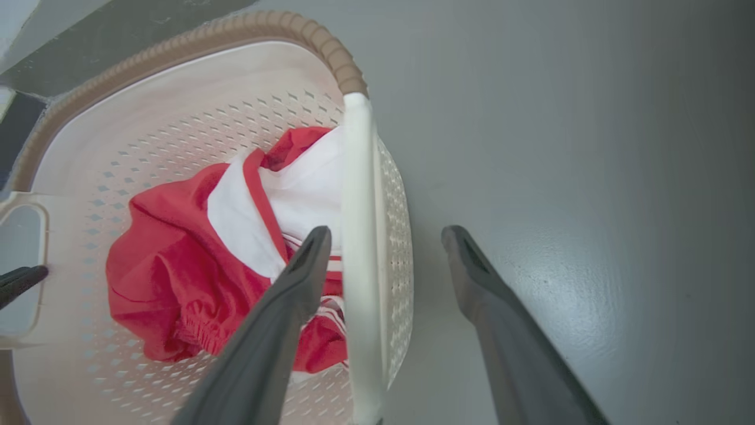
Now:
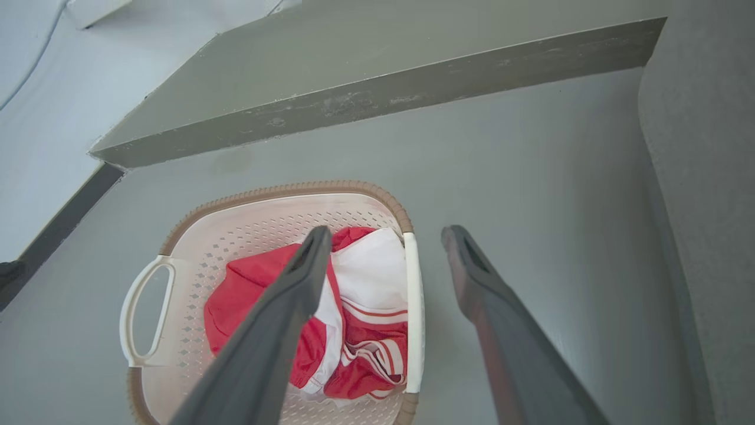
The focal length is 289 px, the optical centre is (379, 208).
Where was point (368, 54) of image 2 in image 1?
out of view
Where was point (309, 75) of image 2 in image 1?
out of view
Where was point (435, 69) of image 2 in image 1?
out of view
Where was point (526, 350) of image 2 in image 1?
on the gripper
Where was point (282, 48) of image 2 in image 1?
out of view
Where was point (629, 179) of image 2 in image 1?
out of view
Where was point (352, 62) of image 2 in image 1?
out of view
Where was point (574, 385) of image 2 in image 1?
on the gripper
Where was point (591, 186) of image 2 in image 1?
out of view
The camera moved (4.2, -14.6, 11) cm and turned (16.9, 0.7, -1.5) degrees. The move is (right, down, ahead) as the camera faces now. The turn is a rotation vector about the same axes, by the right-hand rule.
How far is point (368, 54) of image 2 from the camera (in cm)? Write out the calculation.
Match in image 1: out of view, so can't triangulate
Depth ≈ 43.6 cm
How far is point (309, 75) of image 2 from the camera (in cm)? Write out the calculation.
Match in image 1: out of view, so can't triangulate
Depth ≈ 45.8 cm
